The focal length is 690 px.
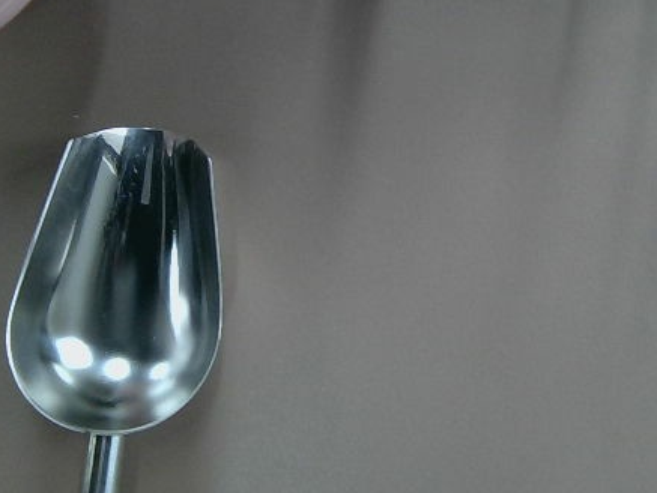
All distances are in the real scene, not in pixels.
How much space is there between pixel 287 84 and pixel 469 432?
21.0cm

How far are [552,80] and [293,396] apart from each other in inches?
8.56

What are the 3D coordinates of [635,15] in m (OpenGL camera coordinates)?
(0.164, 0.124, -0.359)

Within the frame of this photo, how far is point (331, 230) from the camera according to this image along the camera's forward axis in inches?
14.46

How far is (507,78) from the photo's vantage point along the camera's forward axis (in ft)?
1.19

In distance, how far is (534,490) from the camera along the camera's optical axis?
379 millimetres

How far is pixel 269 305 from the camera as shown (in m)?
0.37

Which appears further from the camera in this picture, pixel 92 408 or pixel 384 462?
pixel 384 462

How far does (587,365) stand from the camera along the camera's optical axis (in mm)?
374

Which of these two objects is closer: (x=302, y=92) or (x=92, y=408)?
(x=92, y=408)

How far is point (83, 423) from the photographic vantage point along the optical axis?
330 millimetres

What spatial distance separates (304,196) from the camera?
0.37 meters

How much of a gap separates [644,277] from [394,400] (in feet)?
0.50

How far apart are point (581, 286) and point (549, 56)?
0.12 metres

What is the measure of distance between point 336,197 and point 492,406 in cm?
14.1

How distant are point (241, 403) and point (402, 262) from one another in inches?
4.46

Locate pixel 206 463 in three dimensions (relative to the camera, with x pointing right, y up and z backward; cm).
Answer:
(-6.4, -11.5, -37.7)

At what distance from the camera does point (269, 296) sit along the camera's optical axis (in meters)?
0.37

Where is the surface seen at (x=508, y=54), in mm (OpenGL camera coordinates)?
(95, 102, -361)

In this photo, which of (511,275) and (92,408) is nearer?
(92,408)

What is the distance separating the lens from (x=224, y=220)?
0.37m
